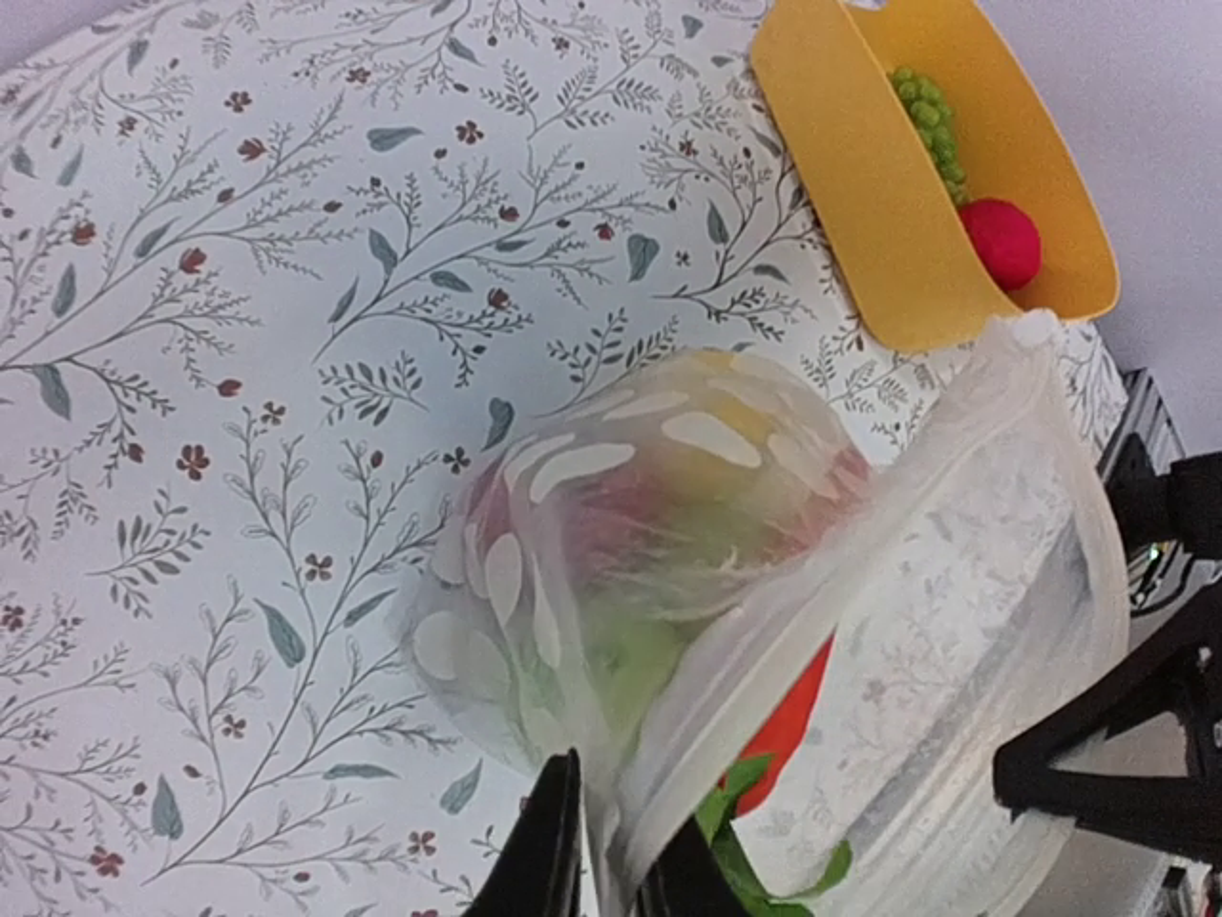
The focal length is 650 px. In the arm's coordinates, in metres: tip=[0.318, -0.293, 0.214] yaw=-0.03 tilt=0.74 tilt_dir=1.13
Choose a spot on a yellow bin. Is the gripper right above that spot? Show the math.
Yellow bin: at (825, 56)
Going straight down, the gripper lands at: (455, 657)
Error right in the picture: about 0.191 m
Error up in the picture: about 0.348 m
Picture right, in the arm's axes = (cos(yaw), sin(yaw)) = (cos(-0.03), sin(-0.03)) = (1.000, -0.030)
Picture up, in the arm's axes = (-sin(yaw), cos(yaw)) = (0.030, 1.000)
Move = error right * picture right + error up * picture up = 0.191 * (1.000, -0.030) + 0.348 * (0.030, 1.000) = (0.201, 0.342) m
Target = tip + move = (0.318, -0.293) + (0.201, 0.342) = (0.519, 0.049) m
Length of the move = sqrt(0.201^2 + 0.342^2) = 0.397 m
Lined up (within 0.02 m)? 0.397 >= 0.02, so no
